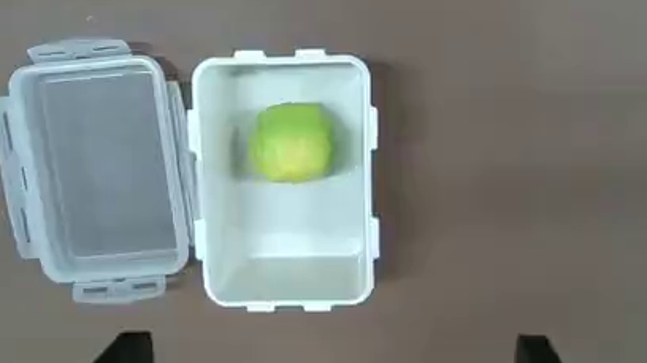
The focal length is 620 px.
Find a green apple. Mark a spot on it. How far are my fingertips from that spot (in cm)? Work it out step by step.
Where the fingertips would meet: at (338, 344), depth ≈ 15.6 cm
Green apple: at (292, 140), depth ≈ 52.8 cm
Ahead = object depth − fingertip depth = 52.8 − 15.6 = 37.2 cm
Right of the fingertips ≈ -5.9 cm
Down from the fingertips ≈ -5.5 cm
Straight-line distance = √(ahead² + right² + down²) = √(37.2² + (-5.9)² + (-5.5)²) = 38.1 cm
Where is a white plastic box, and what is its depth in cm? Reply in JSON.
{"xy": [126, 184], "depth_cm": 63.6}
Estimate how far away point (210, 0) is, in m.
0.606
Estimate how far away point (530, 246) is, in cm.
64.0
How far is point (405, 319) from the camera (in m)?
0.654
